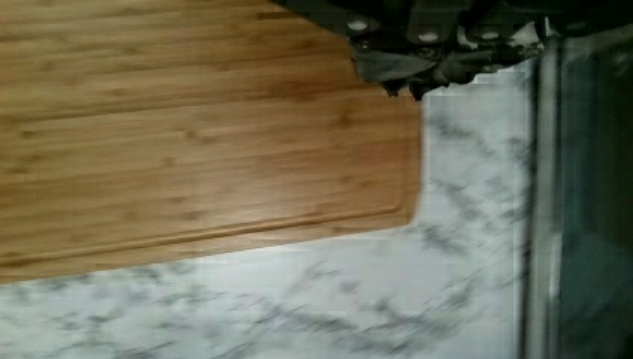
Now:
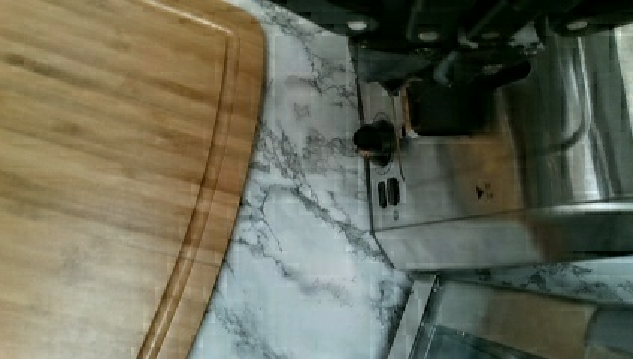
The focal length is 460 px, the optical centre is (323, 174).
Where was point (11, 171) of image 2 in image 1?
[286, 81]
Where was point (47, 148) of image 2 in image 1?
[297, 61]
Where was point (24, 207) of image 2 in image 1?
[303, 98]
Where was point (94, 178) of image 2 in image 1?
[329, 68]
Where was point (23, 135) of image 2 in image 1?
[282, 59]
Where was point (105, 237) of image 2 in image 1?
[350, 98]
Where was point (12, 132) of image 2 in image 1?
[276, 59]
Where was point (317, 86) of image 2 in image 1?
out of view
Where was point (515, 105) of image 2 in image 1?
out of view
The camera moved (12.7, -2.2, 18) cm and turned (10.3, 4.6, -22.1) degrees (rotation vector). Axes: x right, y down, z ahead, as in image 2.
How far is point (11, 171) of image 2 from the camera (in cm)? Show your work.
Match in image 1: (286, 81)
Lens distortion: small
Without the rotation = (286, 81) rotated by (-10.3, -4.6, 22.1) degrees = (272, 149)
Parallax in x = 272 − 11 = 261 px
Pixels from centre = 272 − 323 = -51 px
Depth = (focal length × move right − pixels from centre × move ahead) ÷ parallax = (460 × 12.7 − (-51) × 18) ÷ 261 = (5842 − (-918)) ÷ 261 = 6760 ÷ 261 = 25.9 cm
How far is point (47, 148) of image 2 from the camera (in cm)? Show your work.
Match in image 1: (297, 61)
Lens distortion: small
Without the rotation = (297, 61) rotated by (-10.3, -4.6, 22.1) degrees = (290, 135)
Parallax in x = 290 − 47 = 243 px
Pixels from centre = 290 − 323 = -33 px
Depth = (focal length × move right − pixels from centre × move ahead) ÷ parallax = (460 × 12.7 − (-33) × 18) ÷ 243 = (5842 − (-594)) ÷ 243 = 6436 ÷ 243 = 26.5 cm
